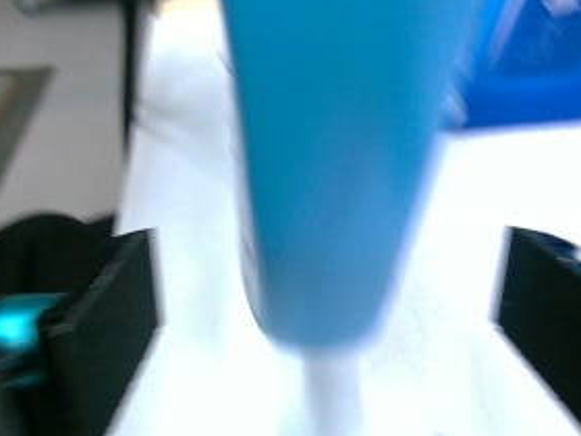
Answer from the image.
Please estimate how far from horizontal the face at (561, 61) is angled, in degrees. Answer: 89
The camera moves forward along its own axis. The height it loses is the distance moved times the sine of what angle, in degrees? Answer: 51
